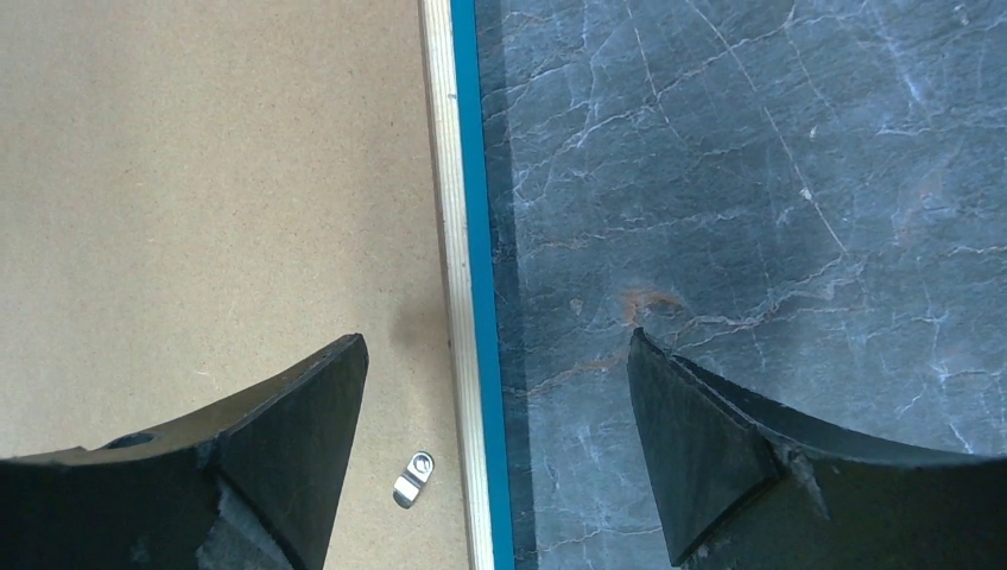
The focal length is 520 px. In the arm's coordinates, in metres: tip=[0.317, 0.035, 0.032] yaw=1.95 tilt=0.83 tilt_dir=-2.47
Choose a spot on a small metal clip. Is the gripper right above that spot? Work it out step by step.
Small metal clip: pixel (413, 477)
Spot straight below the gripper: (519, 328)
Error right in the picture ≈ -0.039 m
Error up in the picture ≈ -0.057 m
Picture right, in the arm's axes = (cos(yaw), sin(yaw)) = (cos(1.95), sin(1.95)) = (-0.370, 0.929)
Picture up, in the arm's axes = (-sin(yaw), cos(yaw)) = (-0.929, -0.370)
Move = error right · picture right + error up · picture up = -0.039 · (-0.370, 0.929) + (-0.057) · (-0.929, -0.370) = (0.067, -0.015) m
New position = tip + move = (0.317, 0.035) + (0.067, -0.015) = (0.384, 0.020) m
Distance to move = √(0.067² + (-0.015)²) = 0.069 m
Lined up (within 0.02 m)? 0.069 ≥ 0.02, so no
